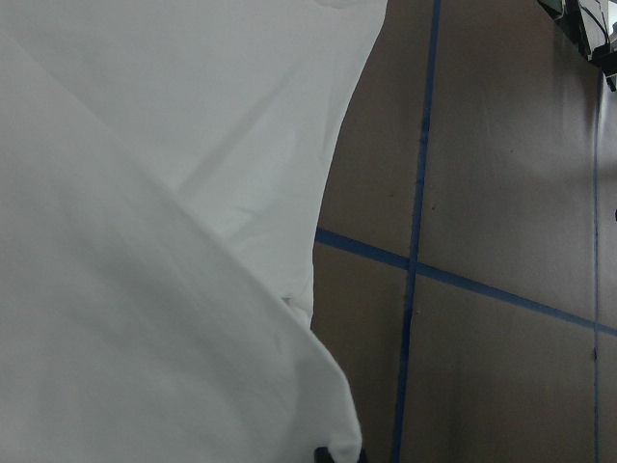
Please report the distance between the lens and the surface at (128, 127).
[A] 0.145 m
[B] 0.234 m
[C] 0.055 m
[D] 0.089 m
B
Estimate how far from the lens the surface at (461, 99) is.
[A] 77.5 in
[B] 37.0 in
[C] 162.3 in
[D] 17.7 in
D
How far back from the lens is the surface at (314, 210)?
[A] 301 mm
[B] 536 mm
A
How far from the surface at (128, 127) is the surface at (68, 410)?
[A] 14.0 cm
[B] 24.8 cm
A
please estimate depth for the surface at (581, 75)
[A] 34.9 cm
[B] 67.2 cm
B
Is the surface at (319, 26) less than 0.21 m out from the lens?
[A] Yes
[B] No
B
